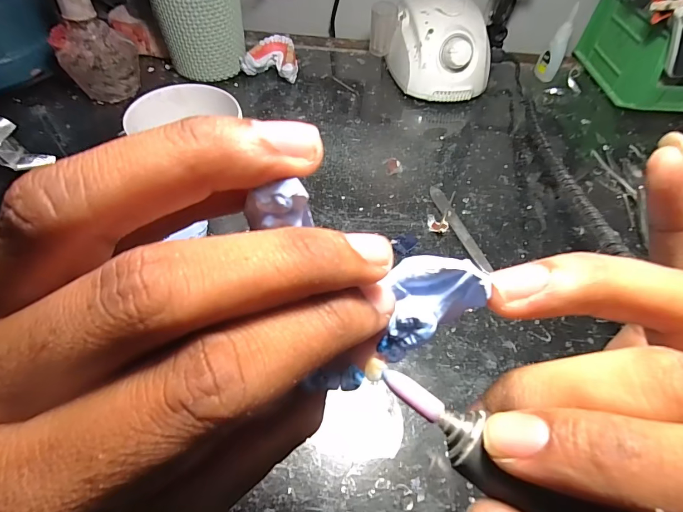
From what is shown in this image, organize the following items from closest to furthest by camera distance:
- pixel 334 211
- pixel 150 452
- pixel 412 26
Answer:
pixel 150 452, pixel 334 211, pixel 412 26

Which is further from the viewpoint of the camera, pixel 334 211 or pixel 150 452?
pixel 334 211

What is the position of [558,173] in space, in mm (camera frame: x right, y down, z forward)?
(191, -73, 330)

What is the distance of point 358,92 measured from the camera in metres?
0.455

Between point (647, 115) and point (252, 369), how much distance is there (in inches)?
22.40

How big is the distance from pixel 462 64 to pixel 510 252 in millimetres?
222

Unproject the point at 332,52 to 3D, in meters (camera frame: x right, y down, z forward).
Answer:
(-0.013, -0.280, 0.514)

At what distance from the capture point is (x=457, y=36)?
0.409 m

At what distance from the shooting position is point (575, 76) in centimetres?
48.4

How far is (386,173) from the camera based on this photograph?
370 mm

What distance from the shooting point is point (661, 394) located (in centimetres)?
7.8

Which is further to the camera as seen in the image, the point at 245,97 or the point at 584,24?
the point at 584,24

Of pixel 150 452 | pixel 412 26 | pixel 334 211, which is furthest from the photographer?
pixel 412 26

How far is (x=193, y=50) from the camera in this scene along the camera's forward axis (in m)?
0.413

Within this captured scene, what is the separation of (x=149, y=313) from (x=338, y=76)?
0.479m

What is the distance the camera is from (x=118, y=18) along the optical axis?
1.484ft

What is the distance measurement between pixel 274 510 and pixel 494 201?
30.6cm

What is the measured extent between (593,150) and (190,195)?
46.1cm

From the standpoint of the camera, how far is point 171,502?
3.64 inches

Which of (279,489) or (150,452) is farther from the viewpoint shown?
(279,489)

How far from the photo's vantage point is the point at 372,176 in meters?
0.370

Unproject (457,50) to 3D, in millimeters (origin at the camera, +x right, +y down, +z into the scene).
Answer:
(124, -218, 398)

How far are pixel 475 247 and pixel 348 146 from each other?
0.170 meters
